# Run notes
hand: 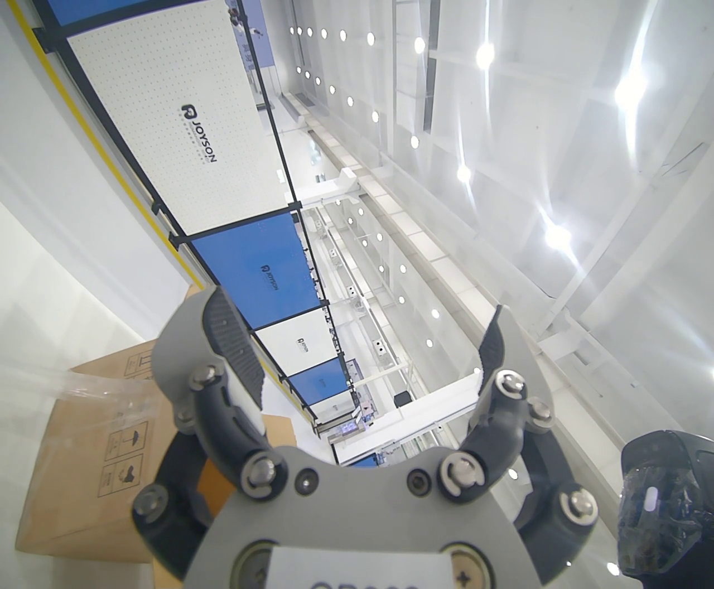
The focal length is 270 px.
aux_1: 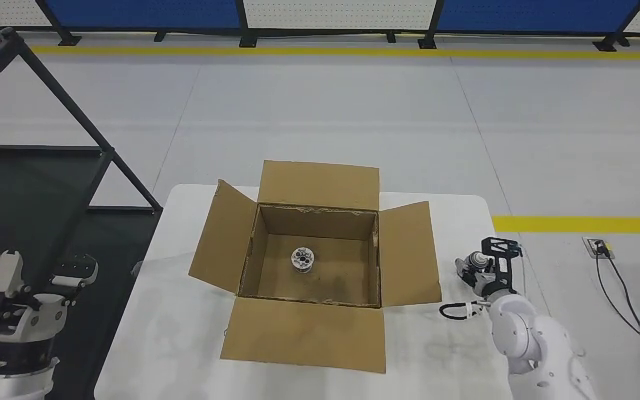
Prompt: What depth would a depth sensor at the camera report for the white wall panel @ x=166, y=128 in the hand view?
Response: 179 centimetres

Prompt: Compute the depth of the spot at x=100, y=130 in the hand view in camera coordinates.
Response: 166 centimetres

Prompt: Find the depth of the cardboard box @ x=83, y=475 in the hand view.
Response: 27 centimetres

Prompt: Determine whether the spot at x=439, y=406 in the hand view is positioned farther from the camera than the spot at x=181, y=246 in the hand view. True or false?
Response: true

